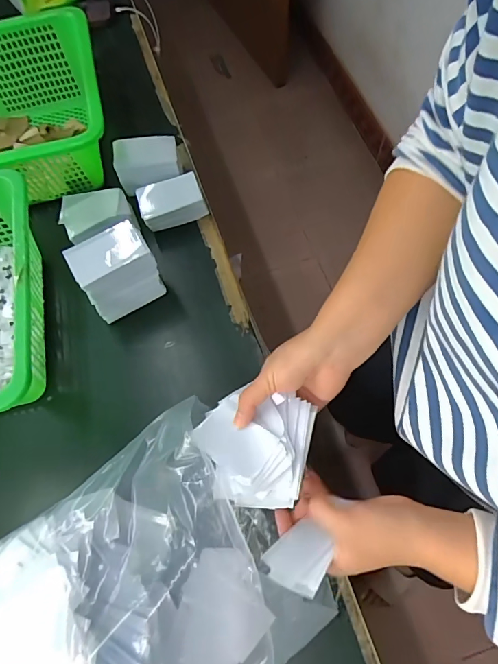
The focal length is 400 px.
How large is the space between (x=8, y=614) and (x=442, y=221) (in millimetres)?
480

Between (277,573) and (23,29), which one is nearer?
(277,573)

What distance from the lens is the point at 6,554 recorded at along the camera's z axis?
0.365m

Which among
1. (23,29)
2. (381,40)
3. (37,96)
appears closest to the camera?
(23,29)

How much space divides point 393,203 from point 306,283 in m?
1.128

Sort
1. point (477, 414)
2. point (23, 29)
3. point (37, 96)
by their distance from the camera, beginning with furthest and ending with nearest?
point (37, 96)
point (23, 29)
point (477, 414)

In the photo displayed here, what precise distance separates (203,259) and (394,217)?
1.021ft

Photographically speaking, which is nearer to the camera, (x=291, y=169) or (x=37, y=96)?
(x=37, y=96)

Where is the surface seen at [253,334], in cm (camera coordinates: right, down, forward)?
(0.6, 0.3, 53.2)

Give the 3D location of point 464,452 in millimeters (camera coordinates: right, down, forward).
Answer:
(166, 93, 307)

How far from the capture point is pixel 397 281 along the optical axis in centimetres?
33.7

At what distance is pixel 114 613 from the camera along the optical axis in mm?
348

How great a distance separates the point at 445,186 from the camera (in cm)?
31.2

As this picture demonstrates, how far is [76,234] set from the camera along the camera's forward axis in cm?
55.5

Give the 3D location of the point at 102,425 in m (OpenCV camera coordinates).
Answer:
(-0.200, 0.128, 0.543)

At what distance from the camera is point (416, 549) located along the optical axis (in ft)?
1.031

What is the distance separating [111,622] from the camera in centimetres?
34.3

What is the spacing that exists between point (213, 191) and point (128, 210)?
915 millimetres

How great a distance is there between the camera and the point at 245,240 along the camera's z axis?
144.4 cm

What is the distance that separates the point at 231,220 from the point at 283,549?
48.49 inches

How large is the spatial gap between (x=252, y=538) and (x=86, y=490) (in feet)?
0.607

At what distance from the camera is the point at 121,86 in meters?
0.738

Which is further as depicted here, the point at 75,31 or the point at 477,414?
the point at 75,31
